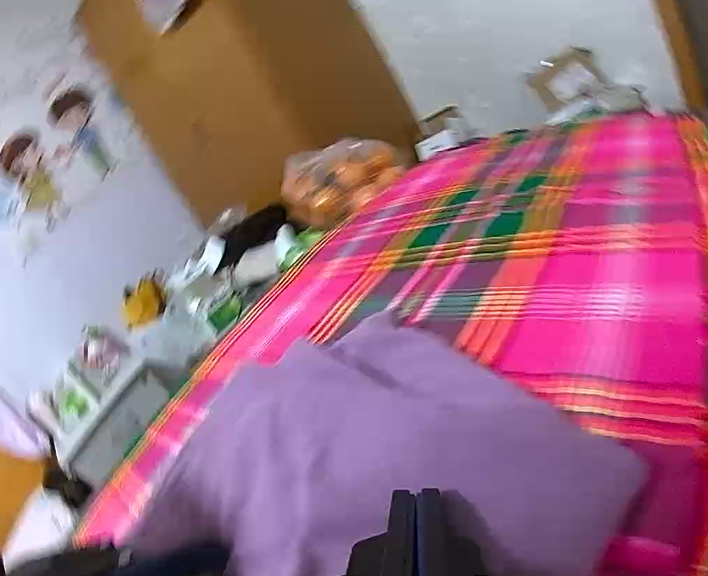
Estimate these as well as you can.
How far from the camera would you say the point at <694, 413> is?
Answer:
11.6 centimetres, roughly.
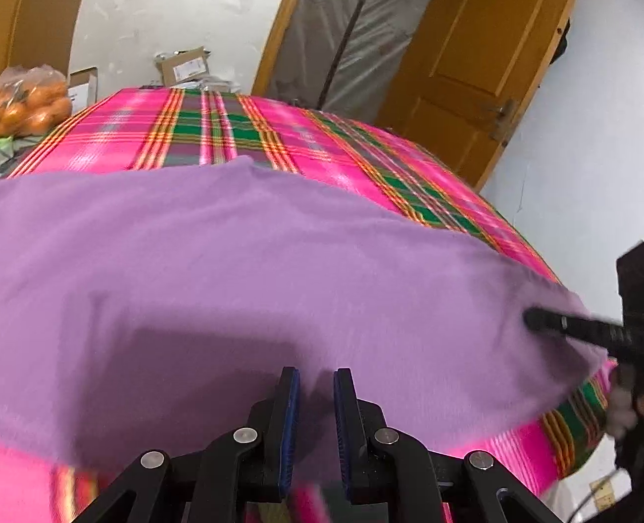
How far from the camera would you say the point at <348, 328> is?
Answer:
15.8 centimetres, roughly.
